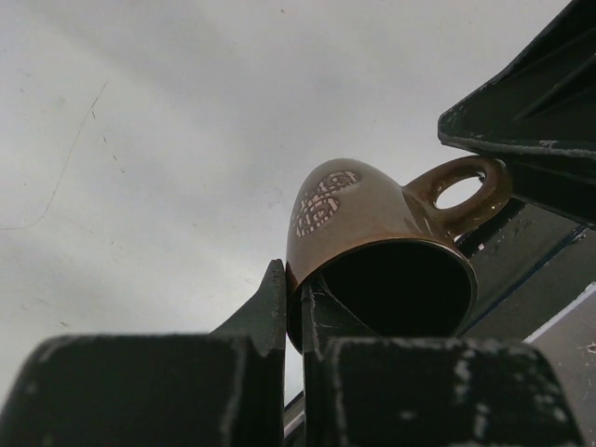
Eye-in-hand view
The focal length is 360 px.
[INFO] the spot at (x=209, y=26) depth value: 25.8 cm
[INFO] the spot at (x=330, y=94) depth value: 27.9 cm
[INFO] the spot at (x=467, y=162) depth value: 12.9 cm
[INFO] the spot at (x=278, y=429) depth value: 7.3 cm
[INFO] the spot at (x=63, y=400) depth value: 3.1 cm
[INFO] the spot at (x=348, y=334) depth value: 7.9 cm
